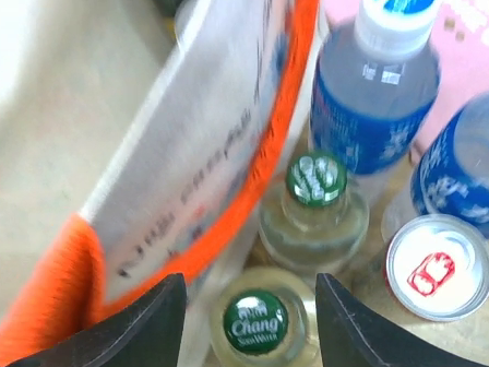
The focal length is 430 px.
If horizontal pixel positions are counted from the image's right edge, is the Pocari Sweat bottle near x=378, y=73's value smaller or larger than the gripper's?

smaller

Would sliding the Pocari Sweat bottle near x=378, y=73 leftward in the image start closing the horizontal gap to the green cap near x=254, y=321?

yes

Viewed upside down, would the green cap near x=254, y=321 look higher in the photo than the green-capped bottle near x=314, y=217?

yes

